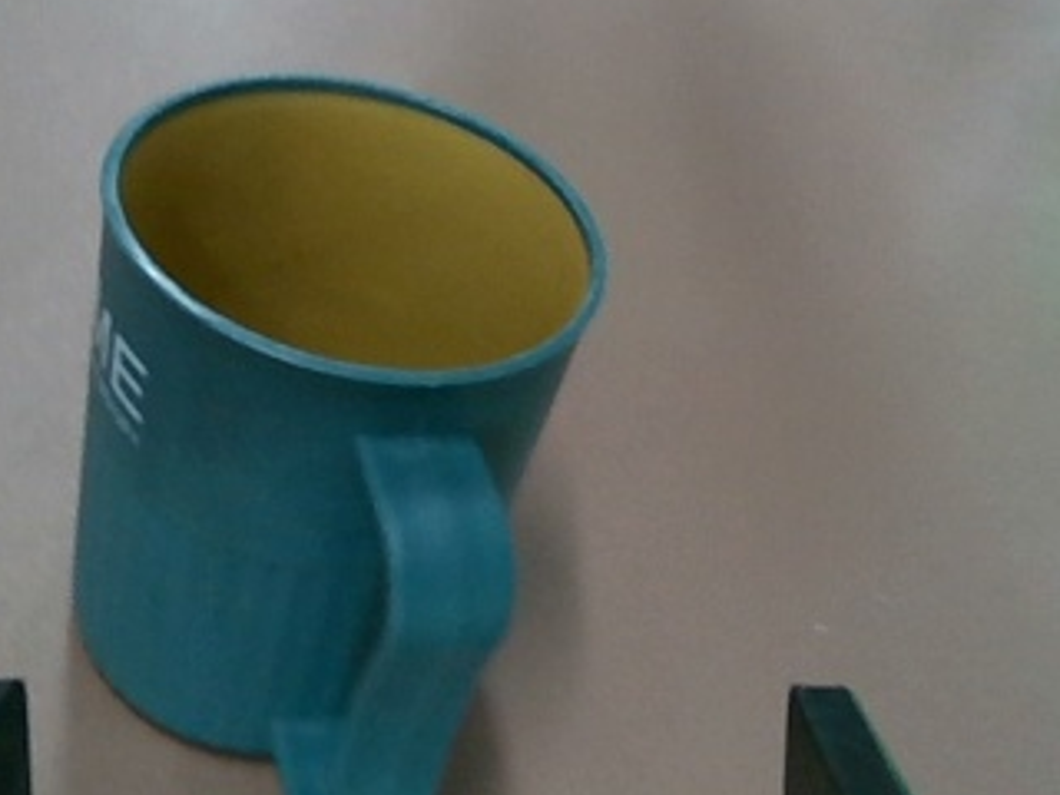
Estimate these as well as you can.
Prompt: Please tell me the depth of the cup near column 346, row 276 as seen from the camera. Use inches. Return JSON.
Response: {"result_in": 9.8}

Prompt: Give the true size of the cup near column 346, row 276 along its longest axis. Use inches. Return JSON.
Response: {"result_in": 4.7}

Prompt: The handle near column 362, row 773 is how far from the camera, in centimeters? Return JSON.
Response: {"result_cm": 19.0}

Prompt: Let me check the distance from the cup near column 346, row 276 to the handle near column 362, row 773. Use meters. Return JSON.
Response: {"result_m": 0.092}

